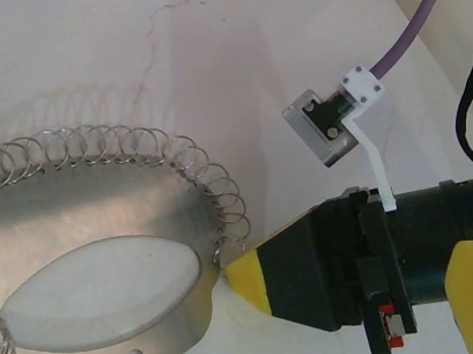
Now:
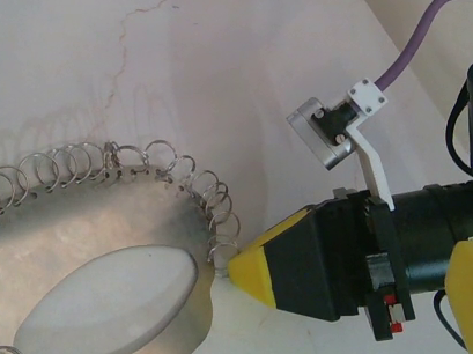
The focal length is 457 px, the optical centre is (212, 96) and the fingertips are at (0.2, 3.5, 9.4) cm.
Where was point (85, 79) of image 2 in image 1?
[112, 72]
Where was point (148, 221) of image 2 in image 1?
[154, 212]
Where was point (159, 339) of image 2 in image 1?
[150, 332]
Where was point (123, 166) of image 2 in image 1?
[136, 154]
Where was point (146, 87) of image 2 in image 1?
[171, 82]
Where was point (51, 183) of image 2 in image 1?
[60, 161]
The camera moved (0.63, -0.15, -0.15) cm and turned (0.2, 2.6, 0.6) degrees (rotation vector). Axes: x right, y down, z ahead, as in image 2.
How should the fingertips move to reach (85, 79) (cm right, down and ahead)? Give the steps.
Same point in image 1: (112, 72)
Lens distortion: small
With the camera's turn undone = (112, 72) rotated by (-0.2, -2.6, -0.6) degrees = (90, 75)
Disparity in x = 90 - 85 = 5 px, too small to triangulate
Depth ≈ 31.2 cm
Right of the camera = (x - centre x) × depth / focal length = (85 - 212) × 31.2 / 457 = -8.7 cm
Down from the camera = (y - centre y) × depth / focal length = (79 - 96) × 31.2 / 457 = -1.2 cm
From the fingertips = (right, down, depth) - fingertips = (-8.7, -1.2, 31.2) - (0.2, 3.5, 9.4) = (-8.9, -4.7, 21.8) cm
Would closing now pinch that exact spot? no
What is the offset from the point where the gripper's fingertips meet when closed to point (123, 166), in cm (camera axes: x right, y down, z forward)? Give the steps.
Same point in image 1: (136, 154)
Lens distortion: small
With the camera's turn undone = (136, 154) rotated by (-0.2, -2.6, -0.6) degrees = (115, 157)
Disparity in y = 157 - 166 = -9 px, too small to triangulate
Depth ≈ 29.2 cm
Right of the camera = (x - centre x) × depth / focal length = (123 - 212) × 29.2 / 457 = -5.7 cm
Down from the camera = (y - centre y) × depth / focal length = (166 - 96) × 29.2 / 457 = 4.5 cm
From the fingertips = (right, down, depth) - fingertips = (-5.7, 4.5, 29.2) - (0.2, 3.5, 9.4) = (-5.9, 1.0, 19.8) cm
Would closing now pinch that exact spot? no
